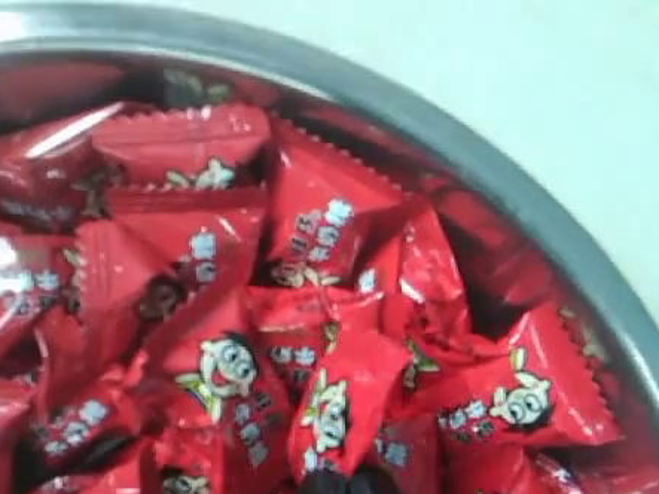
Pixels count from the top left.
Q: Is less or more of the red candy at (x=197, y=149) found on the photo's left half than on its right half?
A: More.
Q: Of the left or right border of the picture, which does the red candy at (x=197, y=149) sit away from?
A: Right.
